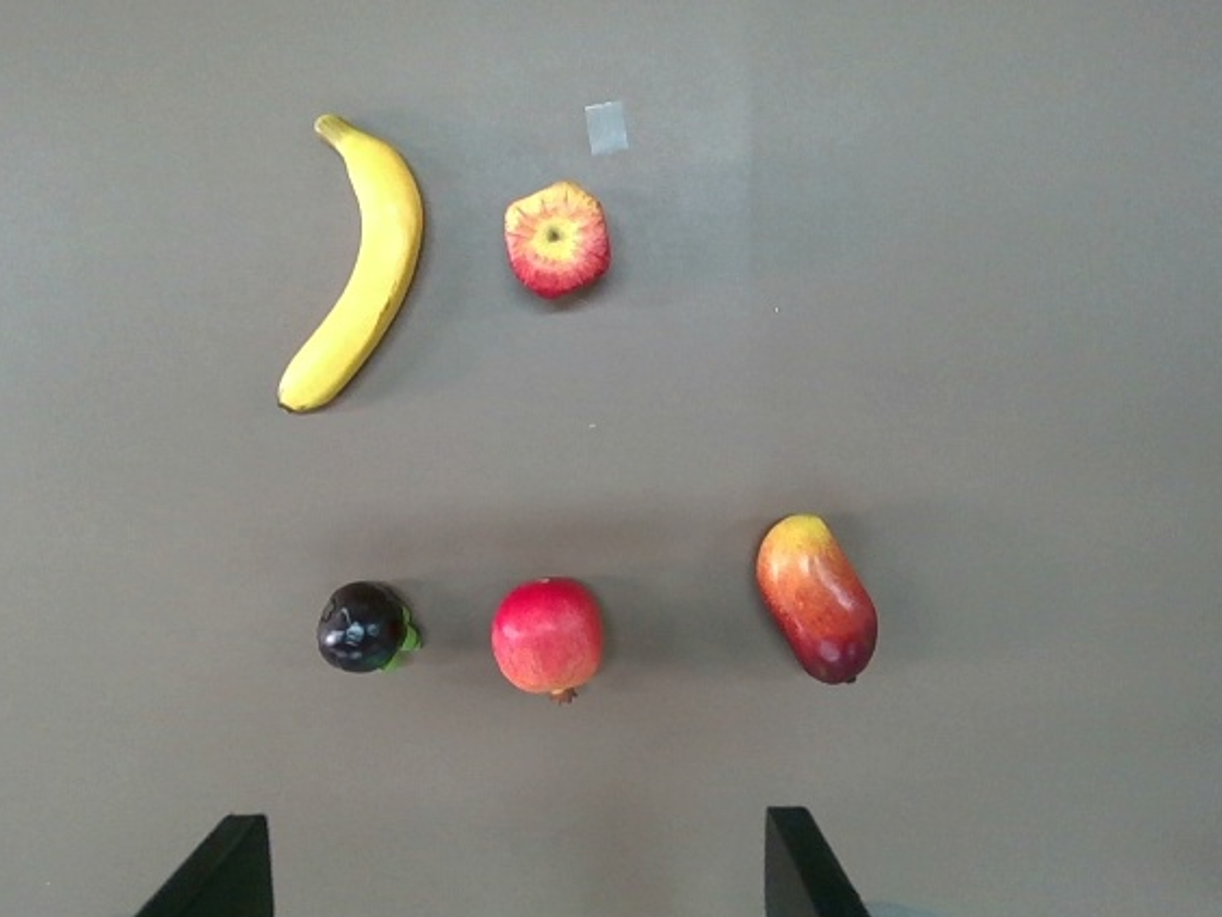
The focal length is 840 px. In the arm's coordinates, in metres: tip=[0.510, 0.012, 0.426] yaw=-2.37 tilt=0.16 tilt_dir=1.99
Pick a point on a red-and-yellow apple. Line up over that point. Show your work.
Red-and-yellow apple: pixel (557, 230)
Spot straight below the gripper: (595, 453)
Error right in the picture ≈ -0.018 m
Error up in the picture ≈ 0.143 m
Picture right, in the arm's axes = (cos(yaw), sin(yaw)) = (cos(-2.37), sin(-2.37)) = (-0.717, -0.697)
Picture up, in the arm's axes = (-sin(yaw), cos(yaw)) = (0.697, -0.717)
Move = error right * picture right + error up * picture up = -0.018 * (-0.717, -0.697) + 0.143 * (0.697, -0.717) = (0.113, -0.090) m
Goal = tip + move = (0.510, 0.012) + (0.113, -0.090) = (0.623, -0.078) m
Distance to move = sqrt(0.113^2 + (-0.090)^2) = 0.144 m
Lined up to begin with (within 0.02 m)? 0.144 >= 0.02, so no
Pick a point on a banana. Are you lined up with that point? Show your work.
Banana: pixel (365, 308)
Spot straight below the gripper: (595, 453)
Error right in the picture ≈ -0.147 m
Error up in the picture ≈ 0.101 m
Picture right, in the arm's axes = (cos(yaw), sin(yaw)) = (cos(-2.37), sin(-2.37)) = (-0.717, -0.697)
Picture up, in the arm's axes = (-sin(yaw), cos(yaw)) = (0.697, -0.717)
Move = error right * picture right + error up * picture up = -0.147 * (-0.717, -0.697) + 0.101 * (0.697, -0.717) = (0.176, 0.030) m
Goal = tip + move = (0.510, 0.012) + (0.176, 0.030) = (0.686, 0.042) m
Distance to move = sqrt(0.176^2 + 0.030^2) = 0.179 m
Lined up (within 0.02 m)? 0.179 >= 0.02, so no
